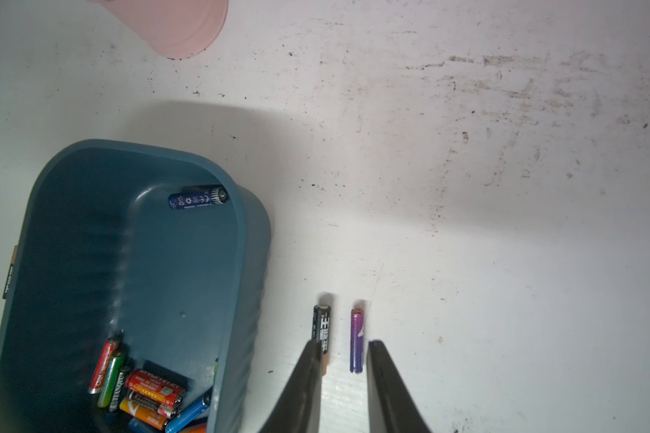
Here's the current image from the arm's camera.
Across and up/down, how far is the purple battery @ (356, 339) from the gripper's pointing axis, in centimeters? Right 1.3 centimetres and down 7.6 centimetres
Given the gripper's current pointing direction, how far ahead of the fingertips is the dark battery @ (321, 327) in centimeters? 6.9 centimetres
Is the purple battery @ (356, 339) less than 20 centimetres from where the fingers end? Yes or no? Yes
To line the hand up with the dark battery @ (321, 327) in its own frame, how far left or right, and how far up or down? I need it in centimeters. Left 1.4 centimetres and down 6.8 centimetres
